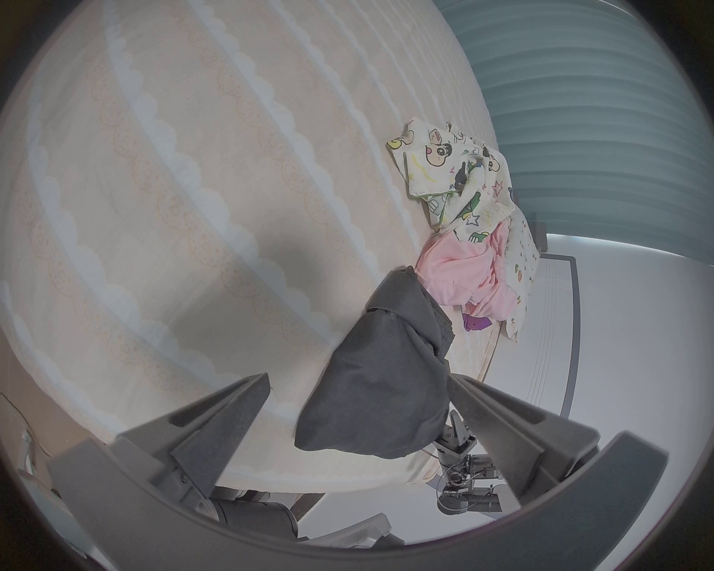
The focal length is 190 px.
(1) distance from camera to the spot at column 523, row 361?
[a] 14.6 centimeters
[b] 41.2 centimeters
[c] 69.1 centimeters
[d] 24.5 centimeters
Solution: [c]
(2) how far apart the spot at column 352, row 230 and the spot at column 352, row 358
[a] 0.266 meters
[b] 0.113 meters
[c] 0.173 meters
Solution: [b]
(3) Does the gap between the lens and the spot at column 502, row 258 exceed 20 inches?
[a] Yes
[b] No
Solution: [b]
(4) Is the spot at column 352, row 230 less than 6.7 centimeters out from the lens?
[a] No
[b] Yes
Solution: [a]
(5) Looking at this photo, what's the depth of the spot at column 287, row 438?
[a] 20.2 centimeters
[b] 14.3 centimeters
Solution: [b]
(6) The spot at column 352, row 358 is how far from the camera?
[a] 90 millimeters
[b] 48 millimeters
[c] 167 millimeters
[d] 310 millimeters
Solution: [c]
